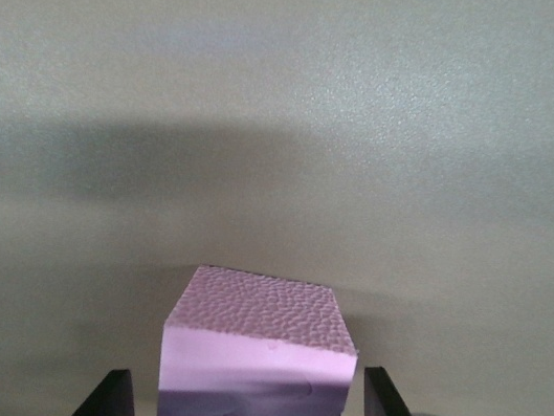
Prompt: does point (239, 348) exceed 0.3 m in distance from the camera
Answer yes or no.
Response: No

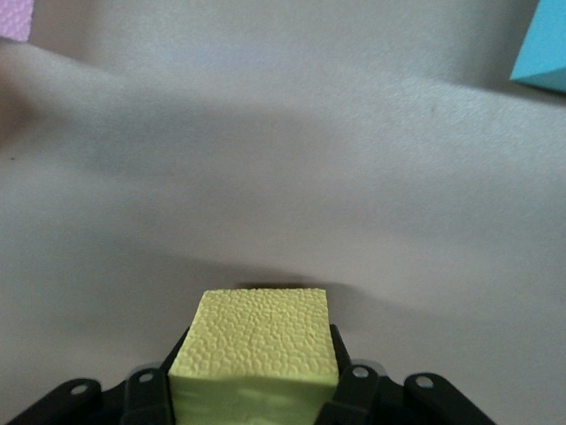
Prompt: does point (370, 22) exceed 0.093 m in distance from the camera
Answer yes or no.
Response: Yes

